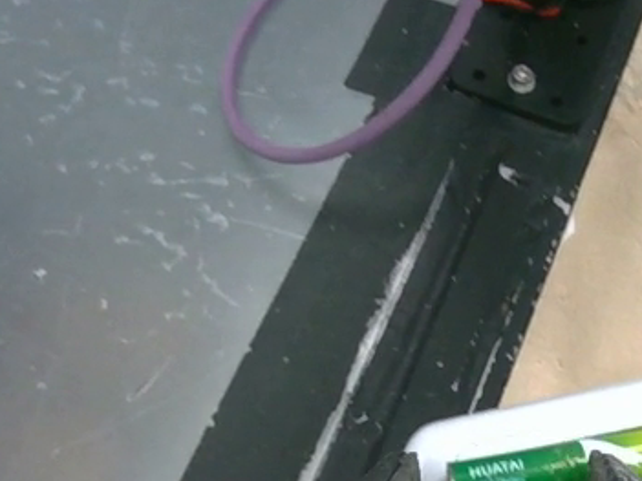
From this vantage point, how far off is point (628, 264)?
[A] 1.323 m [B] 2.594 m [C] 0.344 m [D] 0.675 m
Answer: C
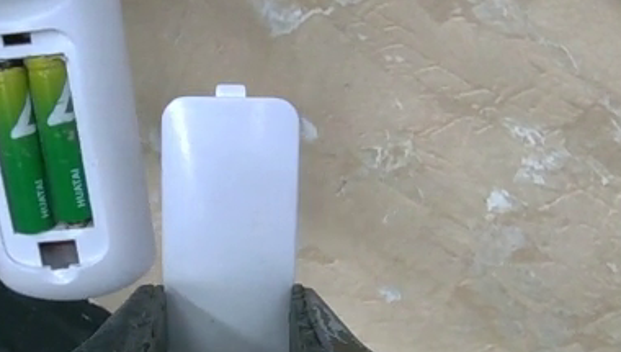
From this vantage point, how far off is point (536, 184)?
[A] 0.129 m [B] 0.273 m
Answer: B
